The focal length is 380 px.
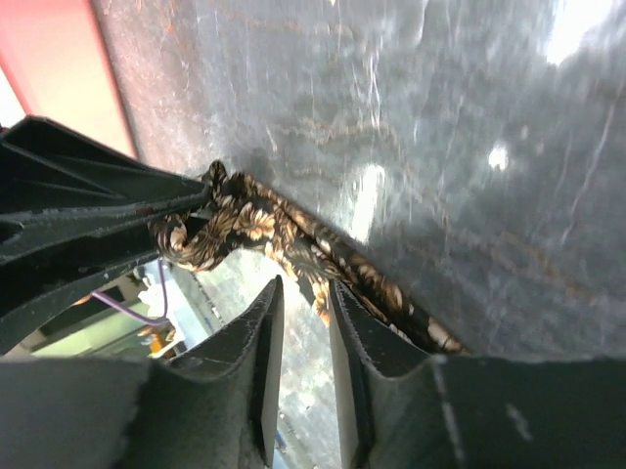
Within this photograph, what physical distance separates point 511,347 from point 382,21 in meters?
0.09

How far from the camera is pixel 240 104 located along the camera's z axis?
168 mm

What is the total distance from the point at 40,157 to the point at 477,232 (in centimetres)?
16.2

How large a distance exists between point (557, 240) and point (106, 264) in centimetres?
16.7

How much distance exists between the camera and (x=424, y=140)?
0.09m

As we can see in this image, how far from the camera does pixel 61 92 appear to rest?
0.34 meters

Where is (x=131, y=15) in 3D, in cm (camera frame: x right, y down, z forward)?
(-11.6, -14.3, 24.5)

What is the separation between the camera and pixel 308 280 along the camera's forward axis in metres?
0.16

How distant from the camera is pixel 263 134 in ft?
0.53

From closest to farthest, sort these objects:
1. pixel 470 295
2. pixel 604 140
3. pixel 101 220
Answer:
pixel 604 140, pixel 470 295, pixel 101 220

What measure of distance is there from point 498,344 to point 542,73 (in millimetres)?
67

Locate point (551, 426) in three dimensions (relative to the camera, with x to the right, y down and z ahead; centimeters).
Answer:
(1.9, 1.5, 3.0)

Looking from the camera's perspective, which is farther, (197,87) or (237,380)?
(197,87)

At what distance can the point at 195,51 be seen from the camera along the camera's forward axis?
0.18m

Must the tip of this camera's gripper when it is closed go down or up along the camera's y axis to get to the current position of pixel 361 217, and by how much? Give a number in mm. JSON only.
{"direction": "up", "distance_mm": 27}

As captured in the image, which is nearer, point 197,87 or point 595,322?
point 595,322

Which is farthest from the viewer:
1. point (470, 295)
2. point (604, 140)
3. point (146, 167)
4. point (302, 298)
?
point (302, 298)

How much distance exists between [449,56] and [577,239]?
0.04m

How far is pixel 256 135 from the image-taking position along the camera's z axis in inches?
6.58

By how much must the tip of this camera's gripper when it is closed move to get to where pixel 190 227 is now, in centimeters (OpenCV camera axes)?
(-5.7, -2.5, 3.9)

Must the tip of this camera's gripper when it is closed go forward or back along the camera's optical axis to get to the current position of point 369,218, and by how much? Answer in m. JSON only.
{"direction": "back", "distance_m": 0.024}

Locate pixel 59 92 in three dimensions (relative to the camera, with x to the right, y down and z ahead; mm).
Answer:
(-227, -129, 340)

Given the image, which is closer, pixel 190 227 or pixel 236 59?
pixel 236 59

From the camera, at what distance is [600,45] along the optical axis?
0.06 meters

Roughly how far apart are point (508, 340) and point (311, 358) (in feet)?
0.48

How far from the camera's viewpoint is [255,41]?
0.14 metres

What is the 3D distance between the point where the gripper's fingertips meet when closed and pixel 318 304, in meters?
0.02
